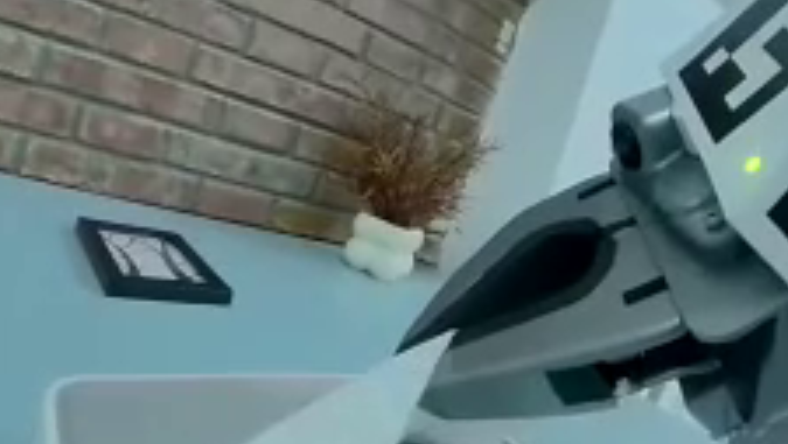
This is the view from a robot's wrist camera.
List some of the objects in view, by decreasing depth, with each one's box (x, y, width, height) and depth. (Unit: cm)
white vase: [343, 213, 81, 67], 74.1 cm
dried plant: [333, 98, 161, 133], 70.0 cm
black picture frame: [77, 217, 154, 91], 47.1 cm

